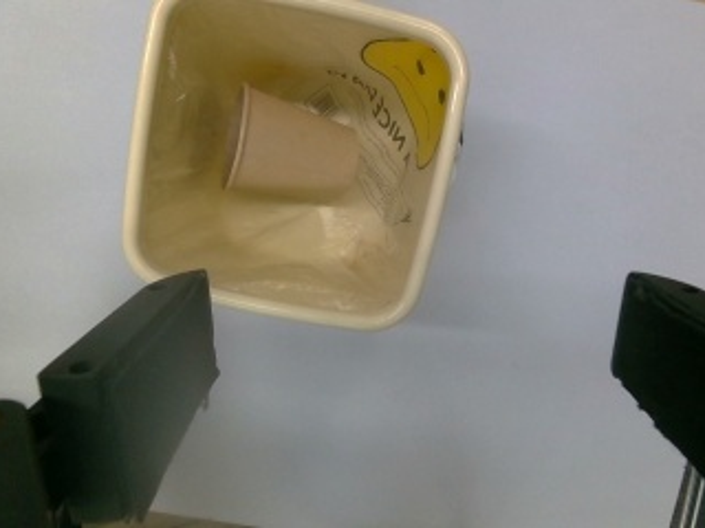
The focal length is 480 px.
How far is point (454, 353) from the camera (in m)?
0.398
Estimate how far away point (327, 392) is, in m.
0.403
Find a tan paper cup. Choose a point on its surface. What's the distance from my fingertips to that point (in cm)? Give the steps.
Where the fingertips would meet: pixel (407, 291), depth ≈ 11.2 cm
Tan paper cup: pixel (294, 150), depth ≈ 33.2 cm
Ahead = object depth - fingertip depth = 33.2 - 11.2 = 22.0 cm
Right of the fingertips ≈ -6.1 cm
Down from the fingertips ≈ -8.5 cm
Total distance = sqrt(ahead^2 + right^2 + down^2) = sqrt(22.0^2 + (-6.1)^2 + (-8.5)^2) = 24.4 cm
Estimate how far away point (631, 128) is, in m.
0.371
